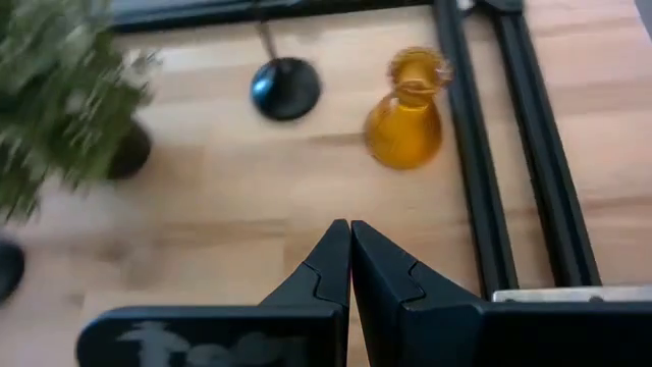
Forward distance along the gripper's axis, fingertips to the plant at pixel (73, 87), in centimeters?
Approximately 9.4 centimeters.
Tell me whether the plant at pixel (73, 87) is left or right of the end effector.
It's left for the plant at pixel (73, 87).
